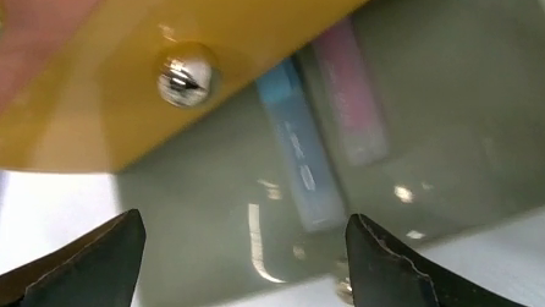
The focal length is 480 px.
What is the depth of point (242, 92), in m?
0.279
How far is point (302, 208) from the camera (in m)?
0.259
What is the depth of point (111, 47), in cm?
15.1
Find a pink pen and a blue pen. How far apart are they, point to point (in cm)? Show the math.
Pink pen: at (350, 97), depth ≈ 24.3 cm
Blue pen: at (301, 151), depth ≈ 25.6 cm
Gap in the image plane ≈ 3.6 cm
Depth gap = 25.6 - 24.3 = 1.3 cm
Distance = √(gap in the image plane² + depth gap²) = √(3.6² + 1.3²) = 3.8 cm
